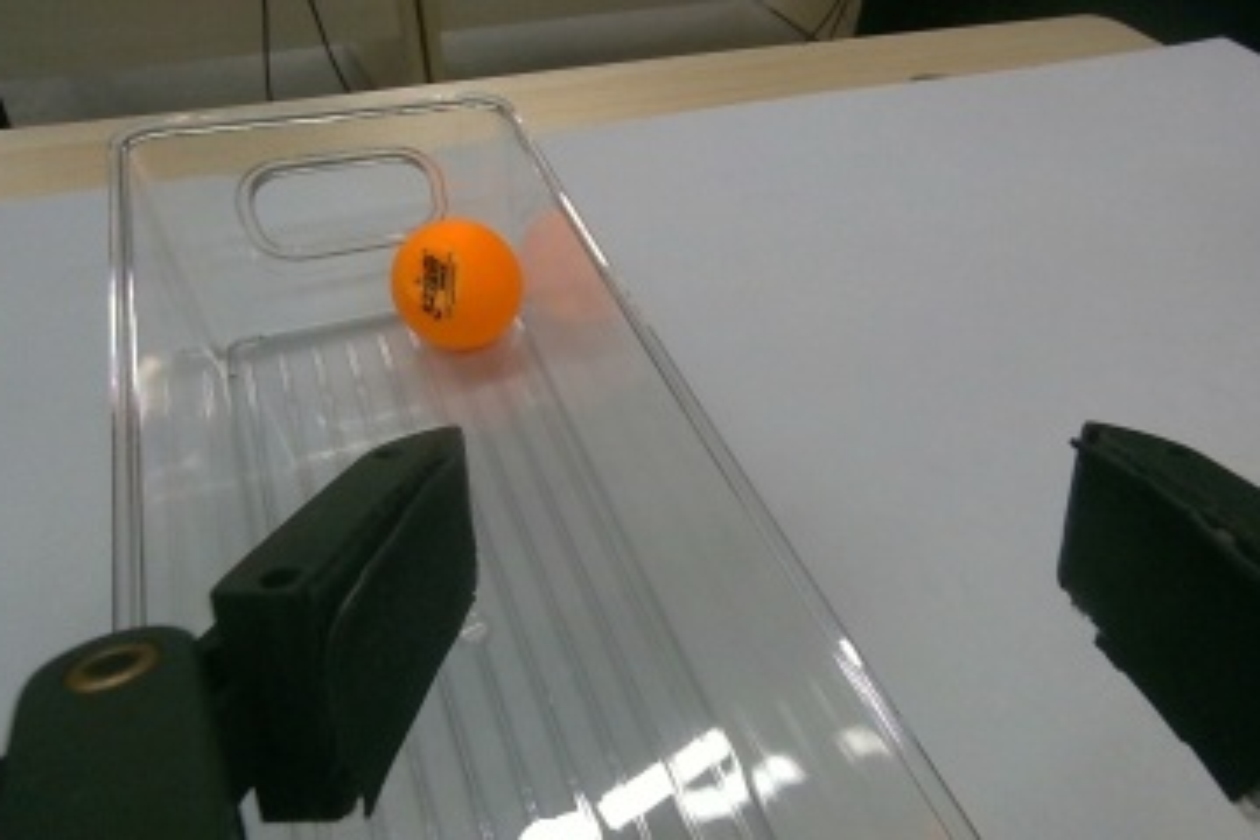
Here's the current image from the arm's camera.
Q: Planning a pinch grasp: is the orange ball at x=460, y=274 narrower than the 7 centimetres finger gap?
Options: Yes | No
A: Yes
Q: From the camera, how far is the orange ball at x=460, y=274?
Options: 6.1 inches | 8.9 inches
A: 8.9 inches
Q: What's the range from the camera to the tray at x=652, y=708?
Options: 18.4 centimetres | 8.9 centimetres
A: 18.4 centimetres
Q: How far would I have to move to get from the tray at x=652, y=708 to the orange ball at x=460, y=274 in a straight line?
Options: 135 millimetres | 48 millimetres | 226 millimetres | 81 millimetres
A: 135 millimetres
